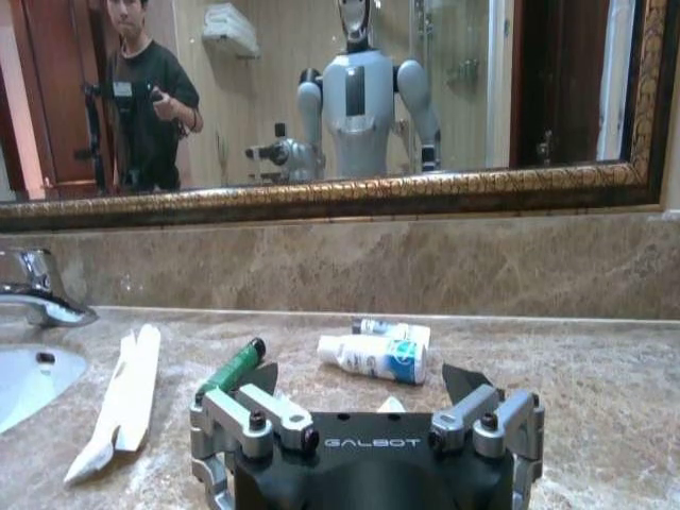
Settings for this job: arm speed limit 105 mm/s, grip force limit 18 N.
Report the depth value at the point at (123, 398).
Answer:
The point at (123, 398) lies at roughly 37.6 centimetres from the camera.
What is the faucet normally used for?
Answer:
Running water for washing
Can you measure the spot at pixel (153, 75) to the point at (123, 398)?
Answer:
Going straight from the spot at pixel (153, 75) to the point at (123, 398) covers 164.7 centimetres.
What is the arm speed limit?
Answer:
The arm speed limit is 105 mm/s.
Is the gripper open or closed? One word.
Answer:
Open
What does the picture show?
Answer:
A robot gripper is over a marble bathroom counter with small tubes, a white wrapper and a sink, while a mirror reflects a robot and a person.
